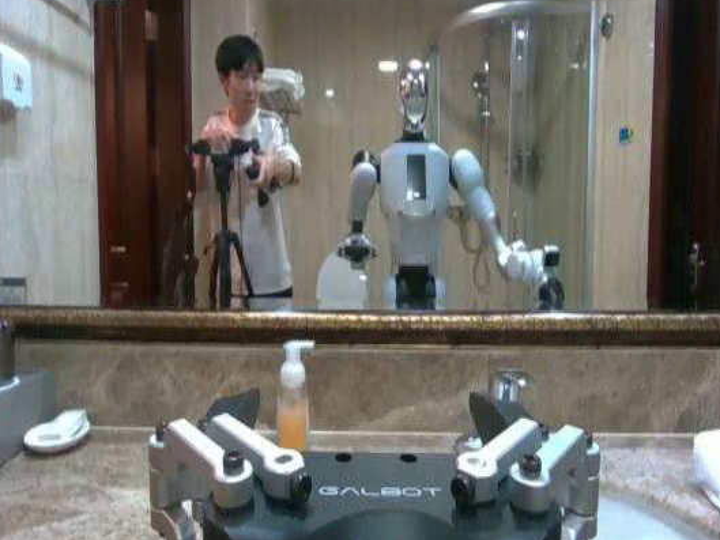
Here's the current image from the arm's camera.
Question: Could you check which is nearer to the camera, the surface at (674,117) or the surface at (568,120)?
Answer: The surface at (674,117).

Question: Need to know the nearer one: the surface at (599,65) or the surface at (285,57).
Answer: The surface at (599,65).

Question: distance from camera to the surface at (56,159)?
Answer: 3.9 ft.

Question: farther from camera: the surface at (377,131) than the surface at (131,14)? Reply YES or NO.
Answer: YES.

